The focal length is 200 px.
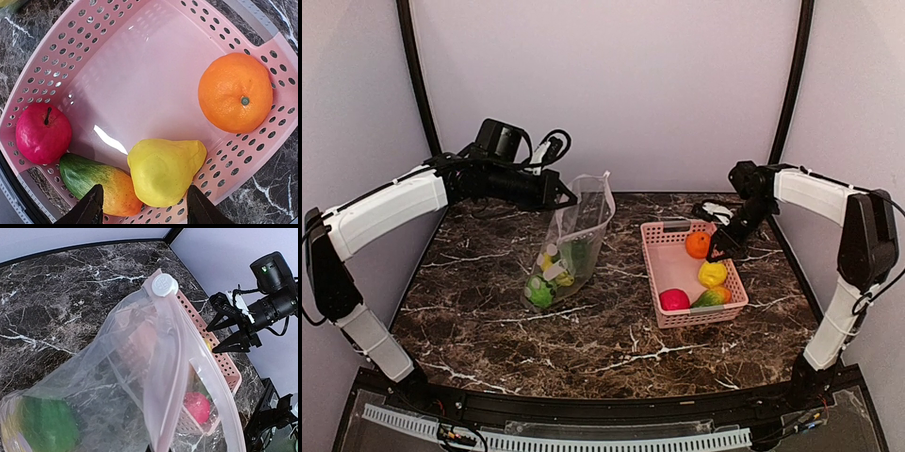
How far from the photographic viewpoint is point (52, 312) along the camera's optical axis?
0.371 meters

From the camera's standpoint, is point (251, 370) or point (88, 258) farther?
point (251, 370)

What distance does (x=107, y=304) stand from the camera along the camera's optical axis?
1.471ft

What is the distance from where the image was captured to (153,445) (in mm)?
77

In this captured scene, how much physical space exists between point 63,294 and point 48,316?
67mm

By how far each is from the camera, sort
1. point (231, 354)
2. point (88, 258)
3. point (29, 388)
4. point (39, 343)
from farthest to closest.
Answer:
point (231, 354)
point (88, 258)
point (39, 343)
point (29, 388)

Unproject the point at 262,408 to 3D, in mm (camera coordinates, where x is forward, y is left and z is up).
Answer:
(575, -399, -240)

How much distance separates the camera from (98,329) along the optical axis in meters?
0.411

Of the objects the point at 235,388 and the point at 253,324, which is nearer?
the point at 253,324

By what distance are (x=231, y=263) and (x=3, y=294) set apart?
71.5 cm

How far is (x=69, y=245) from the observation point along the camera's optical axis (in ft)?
1.595

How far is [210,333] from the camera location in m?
0.464

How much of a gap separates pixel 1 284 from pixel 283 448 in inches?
41.50

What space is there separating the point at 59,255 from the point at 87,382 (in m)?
0.341

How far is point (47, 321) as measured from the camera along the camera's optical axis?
1.174 feet

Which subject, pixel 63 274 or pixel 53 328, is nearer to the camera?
pixel 53 328

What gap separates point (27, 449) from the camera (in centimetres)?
20.9

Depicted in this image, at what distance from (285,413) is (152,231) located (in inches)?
30.18

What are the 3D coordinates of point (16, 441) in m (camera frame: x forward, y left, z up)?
(0.208, 0.191, -0.143)

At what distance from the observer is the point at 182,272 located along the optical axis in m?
0.671

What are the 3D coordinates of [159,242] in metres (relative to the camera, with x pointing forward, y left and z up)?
(0.693, -0.038, 0.381)

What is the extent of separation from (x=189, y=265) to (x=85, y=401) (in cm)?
68.3

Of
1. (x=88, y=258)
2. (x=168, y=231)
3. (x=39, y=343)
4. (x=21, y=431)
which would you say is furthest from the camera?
(x=168, y=231)
